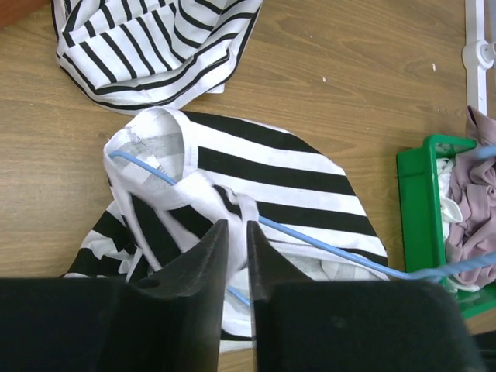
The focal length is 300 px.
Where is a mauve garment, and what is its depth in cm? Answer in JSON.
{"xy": [473, 236], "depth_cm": 46.7}
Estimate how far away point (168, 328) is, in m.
0.051
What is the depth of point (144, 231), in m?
0.209
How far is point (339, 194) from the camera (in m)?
0.315
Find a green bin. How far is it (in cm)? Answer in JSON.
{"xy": [417, 170], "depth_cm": 41.7}
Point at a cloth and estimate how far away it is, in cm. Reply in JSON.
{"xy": [135, 56], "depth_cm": 25.9}
